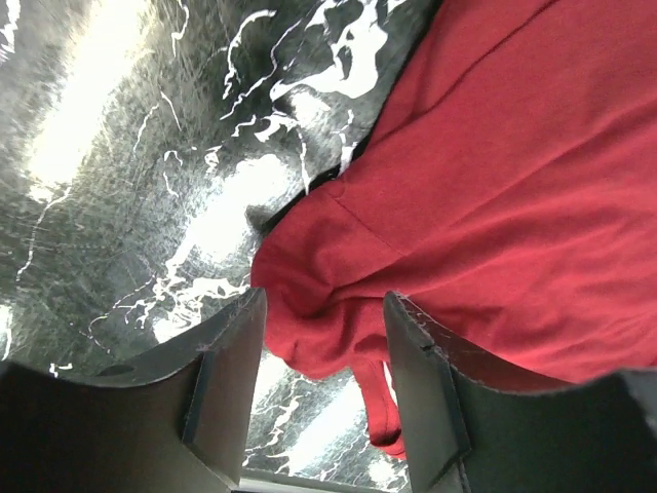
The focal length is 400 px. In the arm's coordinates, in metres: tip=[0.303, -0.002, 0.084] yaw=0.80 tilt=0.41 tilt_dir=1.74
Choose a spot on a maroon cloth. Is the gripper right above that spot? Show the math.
Maroon cloth: pixel (496, 202)
Spot straight below the gripper: (292, 219)
Offset right in the picture ≈ 0.116 m
Offset up in the picture ≈ 0.003 m
Picture right, in the arm's axes = (cos(yaw), sin(yaw)) = (cos(0.80), sin(0.80)) = (0.697, 0.717)
Picture up, in the arm's axes = (-sin(yaw), cos(yaw)) = (-0.717, 0.697)
Move = offset right × picture right + offset up × picture up = 0.116 × (0.697, 0.717) + 0.003 × (-0.717, 0.697) = (0.079, 0.085) m
Target = tip + move = (0.303, -0.002) + (0.079, 0.085) = (0.382, 0.083) m
Distance to move = √(0.079² + 0.085²) = 0.116 m
Lined up (within 0.02 m)? 0.116 ≥ 0.02, so no
